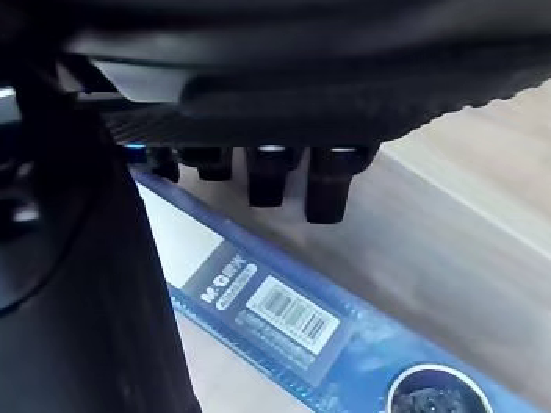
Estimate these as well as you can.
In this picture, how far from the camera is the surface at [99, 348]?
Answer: 5.2 centimetres.
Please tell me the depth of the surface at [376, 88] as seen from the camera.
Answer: 6.4 centimetres.
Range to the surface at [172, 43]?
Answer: 5.4 centimetres.
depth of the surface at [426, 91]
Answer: 6.6 centimetres.
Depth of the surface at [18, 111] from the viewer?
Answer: 4.9 centimetres.
